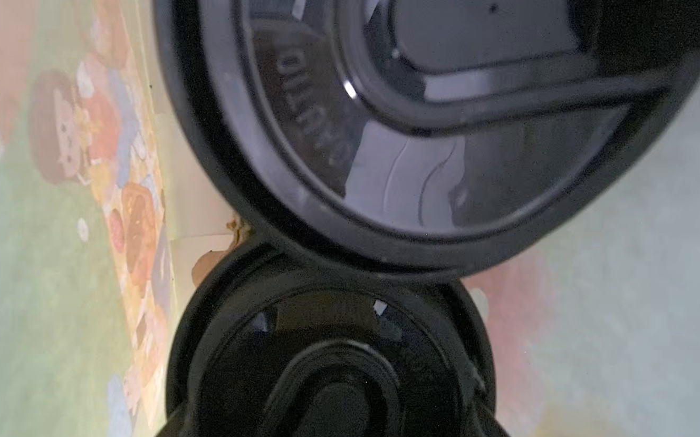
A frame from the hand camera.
depth of the spot at (468, 380)
A rough figure will do.
Answer:
about 8 cm
Tell me how far into the scene the spot at (227, 416) sits, measured from the camera. A rough figure will do.
Answer:
about 8 cm
distance from camera to the spot at (442, 424)? A rough figure will do.
Answer:
about 8 cm
Based on this photo, what's the distance between the spot at (173, 419) and the spot at (468, 380)? A rough figure will do.
Answer:
about 7 cm
Give me the depth of the spot at (173, 419). A rough figure will do.
Answer:
about 8 cm
What depth does the camera see the spot at (400, 377) at? A rough figure will do.
Answer:
about 8 cm
The spot at (442, 424) and the spot at (227, 416): distance? A rough figure will do.
Answer:
about 5 cm
